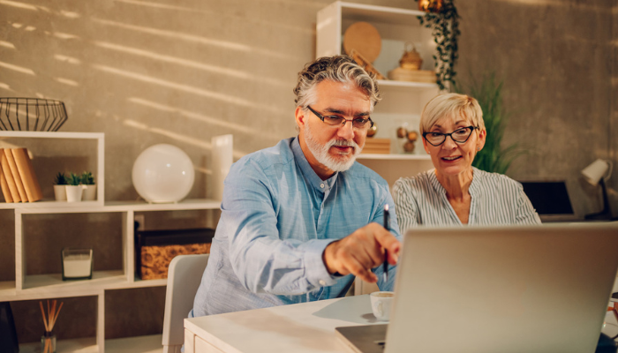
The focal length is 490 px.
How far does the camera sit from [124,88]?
9.05ft

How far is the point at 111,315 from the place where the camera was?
109 inches

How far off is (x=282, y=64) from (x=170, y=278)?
1919 millimetres

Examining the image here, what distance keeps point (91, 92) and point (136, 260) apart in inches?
37.7

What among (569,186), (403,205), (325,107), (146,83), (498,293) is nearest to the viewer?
(498,293)

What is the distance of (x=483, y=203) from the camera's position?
1874 mm

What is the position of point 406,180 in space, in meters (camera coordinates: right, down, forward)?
(0.37, 0.02, 1.88)

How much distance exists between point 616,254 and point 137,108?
2.52 metres

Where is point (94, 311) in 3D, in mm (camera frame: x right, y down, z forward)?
(-1191, 754, 2732)

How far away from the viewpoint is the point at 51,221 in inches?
104

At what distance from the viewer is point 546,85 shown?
12.1 feet

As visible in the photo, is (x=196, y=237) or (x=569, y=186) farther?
(x=569, y=186)

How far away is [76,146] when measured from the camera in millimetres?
2674

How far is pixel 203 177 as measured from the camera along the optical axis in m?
2.93

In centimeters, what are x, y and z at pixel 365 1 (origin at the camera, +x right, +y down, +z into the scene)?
(38, -116, 325)

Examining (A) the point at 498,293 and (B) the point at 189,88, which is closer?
(A) the point at 498,293

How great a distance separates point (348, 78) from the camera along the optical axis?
56.4 inches

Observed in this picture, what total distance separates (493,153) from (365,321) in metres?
2.27

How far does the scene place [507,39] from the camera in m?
3.60

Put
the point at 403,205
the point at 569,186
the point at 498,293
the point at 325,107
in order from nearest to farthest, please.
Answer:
the point at 498,293 → the point at 325,107 → the point at 403,205 → the point at 569,186

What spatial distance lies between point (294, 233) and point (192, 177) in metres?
1.28

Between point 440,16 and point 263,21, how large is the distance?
110 cm

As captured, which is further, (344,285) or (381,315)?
(344,285)
